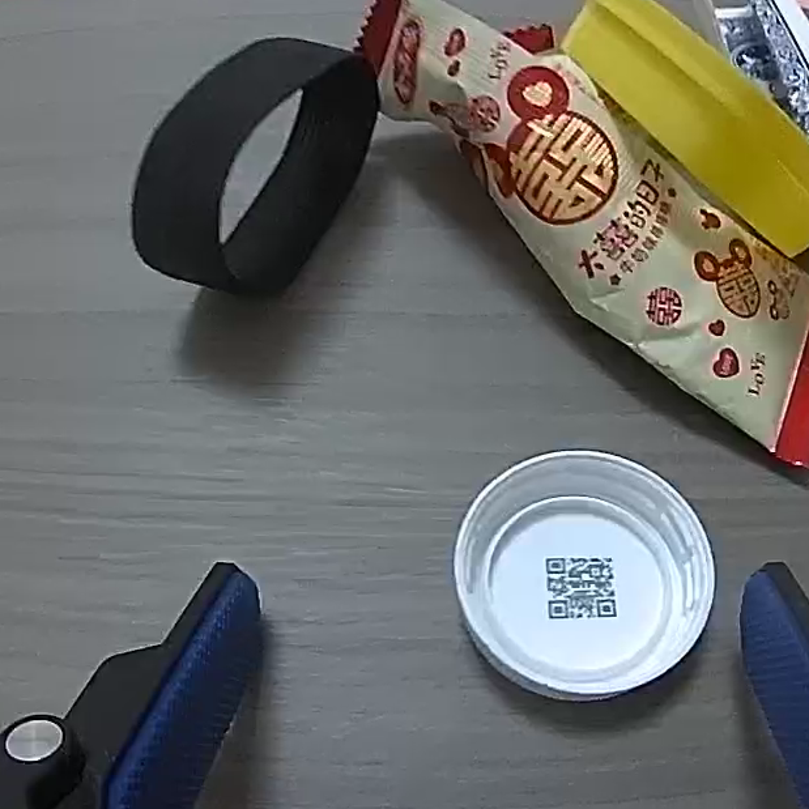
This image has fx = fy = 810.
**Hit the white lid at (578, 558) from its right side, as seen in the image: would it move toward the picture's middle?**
Yes.

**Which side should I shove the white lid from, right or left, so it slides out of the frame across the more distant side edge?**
Right.

